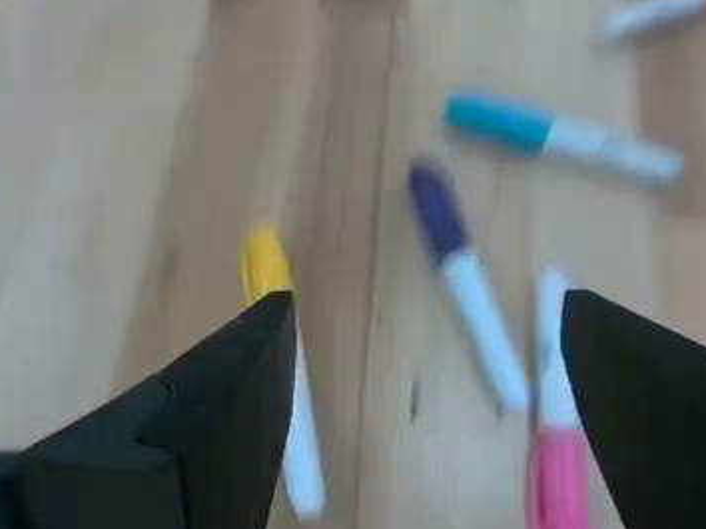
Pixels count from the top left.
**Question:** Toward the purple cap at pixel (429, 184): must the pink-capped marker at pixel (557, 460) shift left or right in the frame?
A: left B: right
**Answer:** A

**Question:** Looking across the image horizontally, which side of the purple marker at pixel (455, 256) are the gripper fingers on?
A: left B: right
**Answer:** A

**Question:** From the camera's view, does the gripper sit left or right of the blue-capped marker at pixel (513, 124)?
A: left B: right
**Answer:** A

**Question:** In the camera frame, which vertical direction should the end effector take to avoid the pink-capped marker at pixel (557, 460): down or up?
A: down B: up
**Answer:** B

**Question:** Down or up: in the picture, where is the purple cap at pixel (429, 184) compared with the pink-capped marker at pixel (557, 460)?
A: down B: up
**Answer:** B

